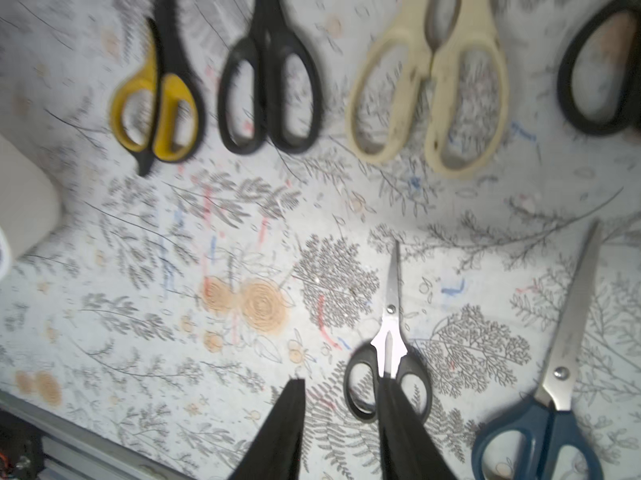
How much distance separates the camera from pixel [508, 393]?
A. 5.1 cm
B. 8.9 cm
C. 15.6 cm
C
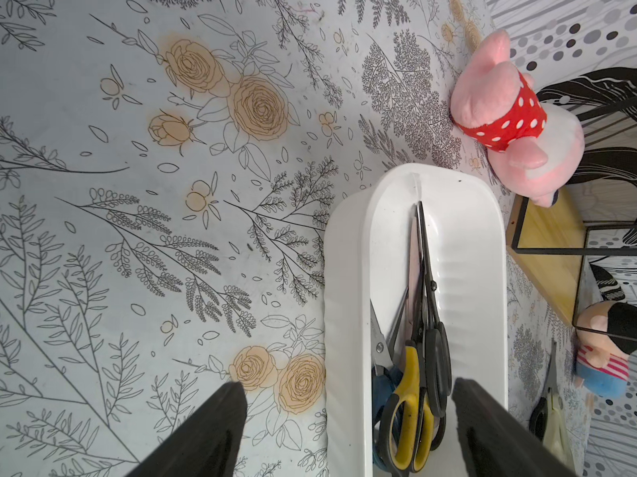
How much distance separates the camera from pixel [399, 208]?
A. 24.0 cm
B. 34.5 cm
A
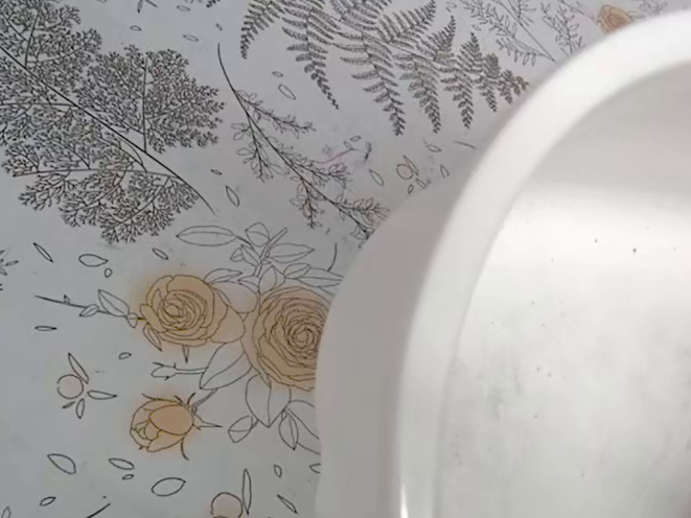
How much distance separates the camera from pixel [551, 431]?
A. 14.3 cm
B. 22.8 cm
A
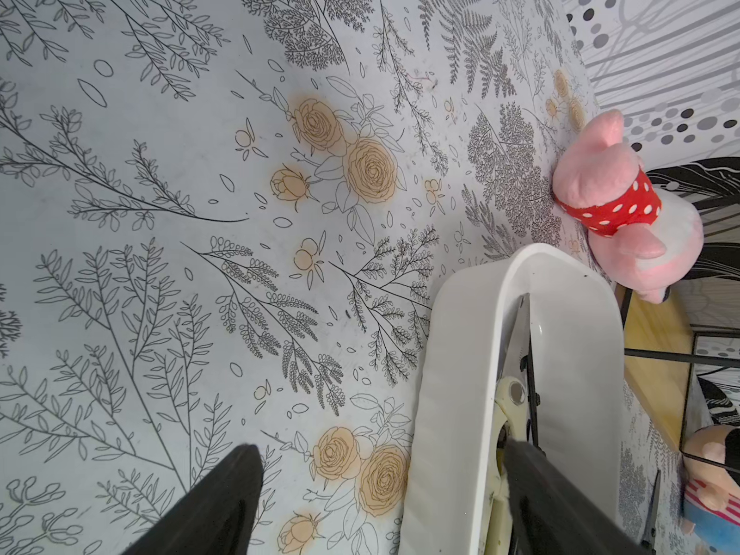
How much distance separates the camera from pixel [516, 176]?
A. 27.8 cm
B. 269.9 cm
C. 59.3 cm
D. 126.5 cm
A
